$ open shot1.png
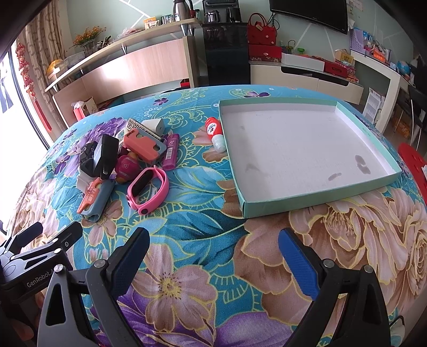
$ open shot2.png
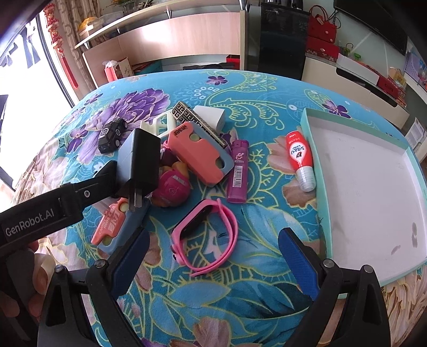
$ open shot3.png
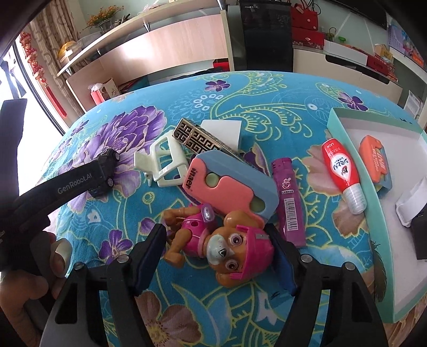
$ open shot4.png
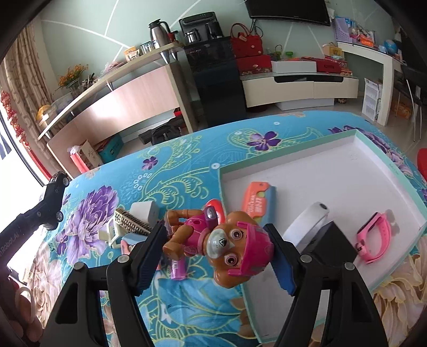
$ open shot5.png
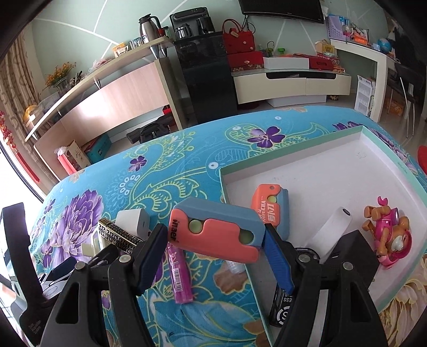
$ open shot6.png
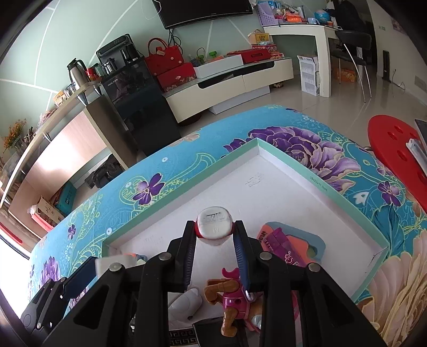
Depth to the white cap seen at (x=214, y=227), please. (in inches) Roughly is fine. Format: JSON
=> {"answer_in": 4}
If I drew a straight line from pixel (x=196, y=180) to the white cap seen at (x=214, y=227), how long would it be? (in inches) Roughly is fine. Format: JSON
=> {"answer_in": 5}
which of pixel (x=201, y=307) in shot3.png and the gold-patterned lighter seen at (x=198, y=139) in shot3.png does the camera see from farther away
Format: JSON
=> {"answer": "gold-patterned lighter seen at (x=198, y=139) in shot3.png"}
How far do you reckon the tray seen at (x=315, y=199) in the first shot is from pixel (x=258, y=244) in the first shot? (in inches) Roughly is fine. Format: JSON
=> {"answer_in": 3}
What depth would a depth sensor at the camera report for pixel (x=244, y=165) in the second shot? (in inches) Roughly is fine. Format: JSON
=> {"answer_in": 7}
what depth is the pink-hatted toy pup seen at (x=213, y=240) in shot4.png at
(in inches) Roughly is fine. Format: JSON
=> {"answer_in": 3}
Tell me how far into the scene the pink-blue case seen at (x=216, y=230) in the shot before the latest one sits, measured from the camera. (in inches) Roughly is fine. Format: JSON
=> {"answer_in": 4}
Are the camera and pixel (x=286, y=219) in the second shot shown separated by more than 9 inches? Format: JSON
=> {"answer": false}
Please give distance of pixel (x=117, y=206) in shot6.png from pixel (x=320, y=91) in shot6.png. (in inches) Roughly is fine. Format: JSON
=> {"answer_in": 68}
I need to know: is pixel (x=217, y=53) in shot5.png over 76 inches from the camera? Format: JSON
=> {"answer": false}
